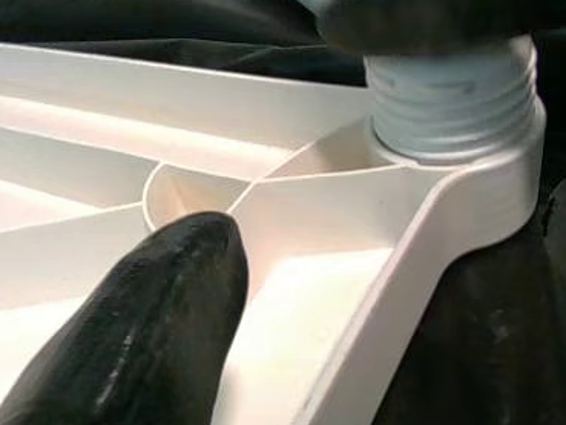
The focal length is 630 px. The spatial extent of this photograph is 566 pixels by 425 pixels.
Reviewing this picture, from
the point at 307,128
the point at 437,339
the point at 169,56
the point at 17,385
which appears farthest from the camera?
the point at 169,56

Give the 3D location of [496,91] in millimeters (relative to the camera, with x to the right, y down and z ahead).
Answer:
(55, -31, 156)

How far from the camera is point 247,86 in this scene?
214 mm

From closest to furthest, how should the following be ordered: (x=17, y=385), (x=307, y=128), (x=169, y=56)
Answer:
1. (x=17, y=385)
2. (x=307, y=128)
3. (x=169, y=56)

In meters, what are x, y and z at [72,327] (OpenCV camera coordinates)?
(-0.022, 0.012, 0.071)

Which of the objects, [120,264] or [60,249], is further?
[60,249]

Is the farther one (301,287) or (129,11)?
(129,11)

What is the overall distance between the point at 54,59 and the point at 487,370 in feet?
0.696

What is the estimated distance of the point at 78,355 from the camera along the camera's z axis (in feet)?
0.218

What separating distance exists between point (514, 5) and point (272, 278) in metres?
0.094

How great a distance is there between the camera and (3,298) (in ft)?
0.632

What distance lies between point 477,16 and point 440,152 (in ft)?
0.133

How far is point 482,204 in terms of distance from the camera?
0.545ft

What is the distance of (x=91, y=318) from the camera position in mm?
71

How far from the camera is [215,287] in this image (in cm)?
8.7

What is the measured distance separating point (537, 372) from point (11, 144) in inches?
8.28

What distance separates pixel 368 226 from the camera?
0.172m

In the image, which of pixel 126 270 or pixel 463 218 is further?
pixel 463 218

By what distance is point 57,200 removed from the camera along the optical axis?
24.5 centimetres

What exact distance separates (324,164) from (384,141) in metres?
0.021

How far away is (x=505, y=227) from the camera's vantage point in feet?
0.563

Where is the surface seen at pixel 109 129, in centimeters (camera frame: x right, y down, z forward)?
(-6.9, -3.4, 25.6)
